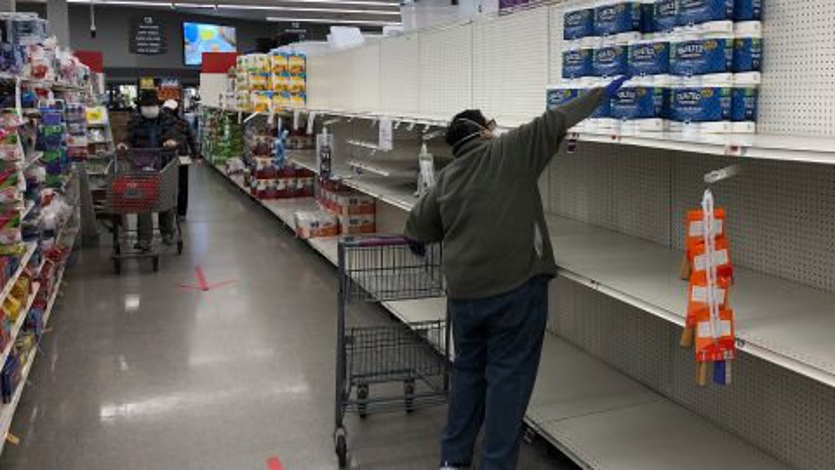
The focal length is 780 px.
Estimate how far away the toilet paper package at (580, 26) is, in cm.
297.7
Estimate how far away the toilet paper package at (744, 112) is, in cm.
244.9
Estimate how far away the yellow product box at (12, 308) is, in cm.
392.0
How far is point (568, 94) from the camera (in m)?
3.115
